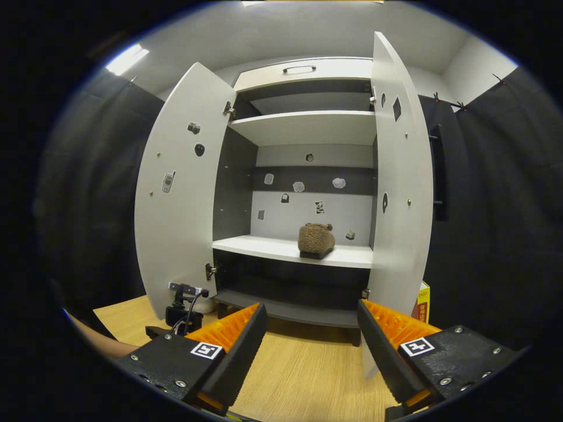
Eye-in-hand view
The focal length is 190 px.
Q1. What's the camera depth reading for the yellow box near column 423, row 296 (mm)?
A1. 341

Q2. Need depth of point column 190, row 125 from the camera. Report lengths in mm.
A2. 397

Q3. The yellow box near column 423, row 296 from point column 224, row 146, distance (mm)?
A3. 795

